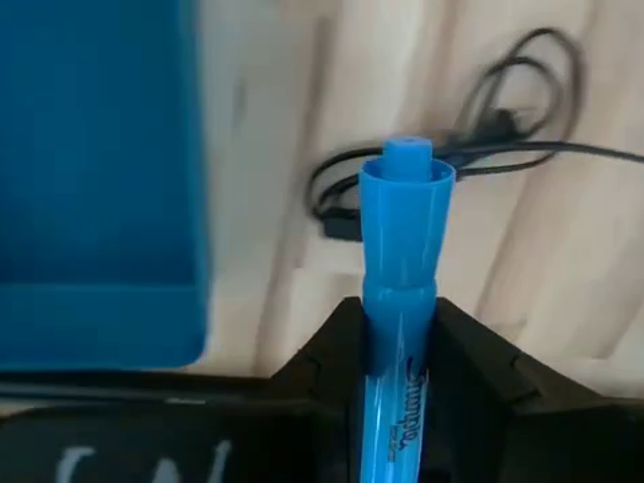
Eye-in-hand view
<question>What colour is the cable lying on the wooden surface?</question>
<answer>The cable is black.</answer>
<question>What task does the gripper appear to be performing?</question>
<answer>Holding a marker</answer>
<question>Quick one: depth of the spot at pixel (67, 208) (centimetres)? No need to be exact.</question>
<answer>Approximately 27 cm</answer>
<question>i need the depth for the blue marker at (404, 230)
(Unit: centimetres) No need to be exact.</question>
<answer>Approximately 8 cm</answer>
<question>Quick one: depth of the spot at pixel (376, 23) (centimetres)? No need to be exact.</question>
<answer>Approximately 23 cm</answer>
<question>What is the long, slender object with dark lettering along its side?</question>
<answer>A marker or highlighter pen</answer>
